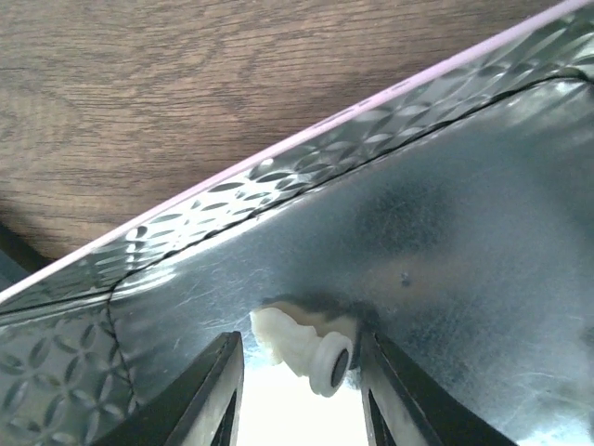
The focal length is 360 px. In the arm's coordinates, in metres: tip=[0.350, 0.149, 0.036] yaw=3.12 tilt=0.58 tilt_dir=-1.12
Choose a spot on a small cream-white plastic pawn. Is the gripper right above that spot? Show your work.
Small cream-white plastic pawn: pixel (310, 355)
Where the gripper would land: (305, 349)
Offset right in the picture ≈ 0.002 m
Offset up in the picture ≈ -0.001 m
Picture right, in the arm's axes = (cos(yaw), sin(yaw)) = (cos(3.12), sin(3.12)) = (-1.000, 0.022)
Picture up, in the arm's axes = (-sin(yaw), cos(yaw)) = (-0.022, -1.000)
Move = offset right × picture right + offset up × picture up = 0.002 × (-1.000, 0.022) + (-0.001) × (-0.022, -1.000) = (-0.002, 0.001) m
Target = tip + move = (0.350, 0.149) + (-0.002, 0.001) = (0.348, 0.150) m
Distance to move = √((-0.002)² + 0.001²) = 0.002 m
Lined up (within 0.02 m)? 0.002 < 0.02, so yes
